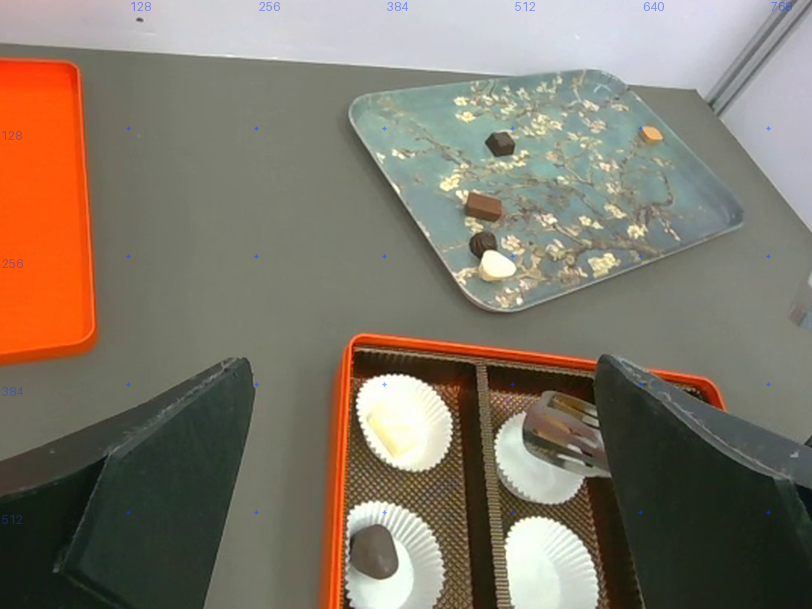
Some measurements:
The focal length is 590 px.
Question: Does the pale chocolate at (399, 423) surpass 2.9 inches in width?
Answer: No.

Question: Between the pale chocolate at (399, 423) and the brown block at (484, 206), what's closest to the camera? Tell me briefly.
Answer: Pretty sure it's the pale chocolate.

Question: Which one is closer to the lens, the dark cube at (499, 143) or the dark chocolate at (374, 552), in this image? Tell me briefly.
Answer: The dark chocolate.

